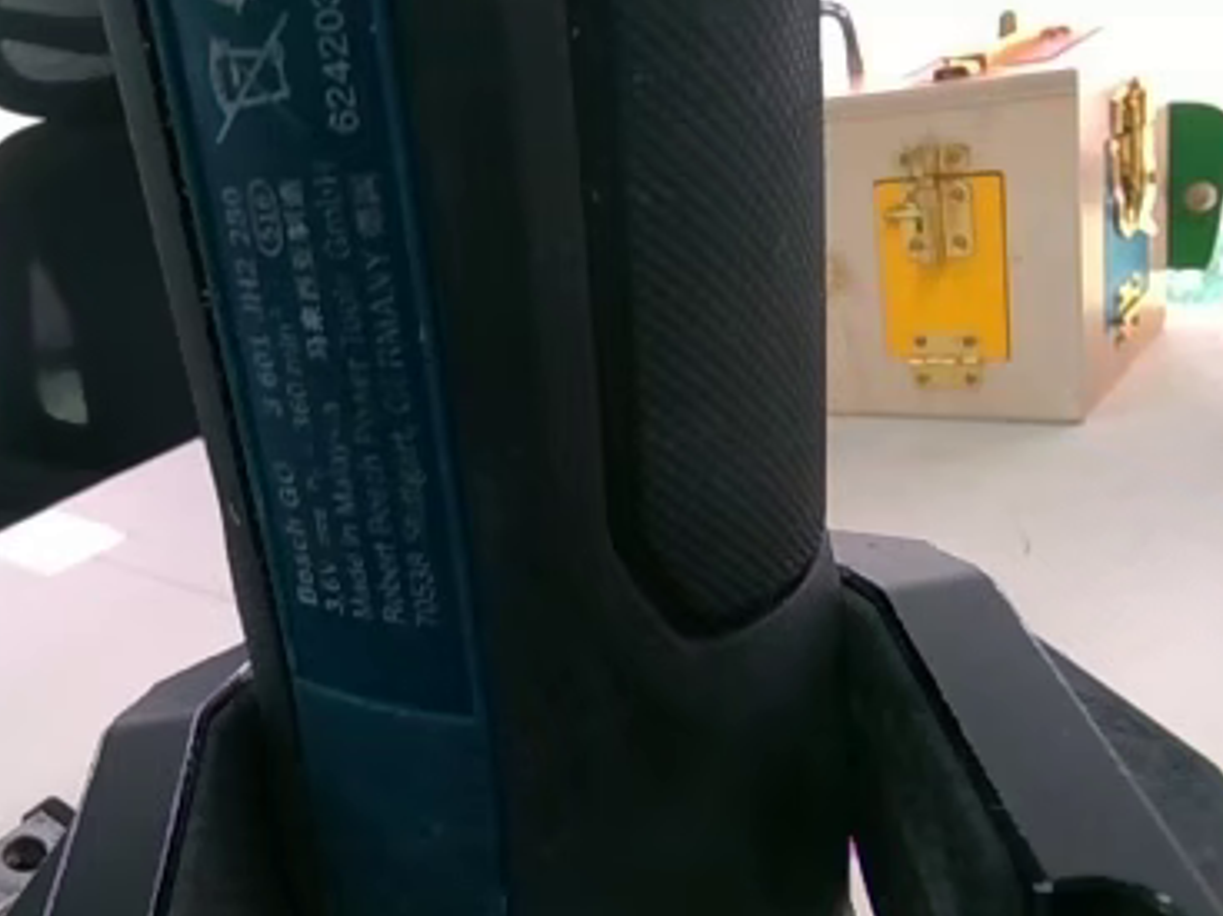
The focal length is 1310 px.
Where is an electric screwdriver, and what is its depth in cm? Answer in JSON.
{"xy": [468, 71], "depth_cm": 5.7}
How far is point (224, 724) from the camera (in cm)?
8.1
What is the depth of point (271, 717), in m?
0.079
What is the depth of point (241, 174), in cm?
6.2
